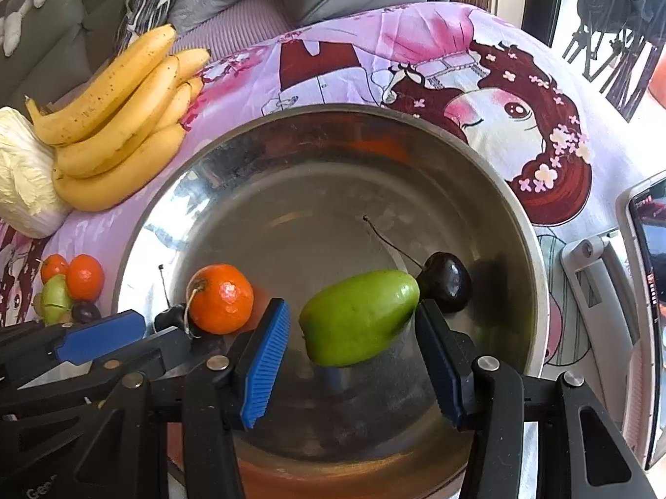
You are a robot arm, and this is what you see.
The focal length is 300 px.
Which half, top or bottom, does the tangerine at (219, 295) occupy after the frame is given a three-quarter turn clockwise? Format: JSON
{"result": "bottom"}
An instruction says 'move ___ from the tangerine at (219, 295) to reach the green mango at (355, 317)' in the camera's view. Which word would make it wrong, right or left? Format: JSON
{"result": "left"}
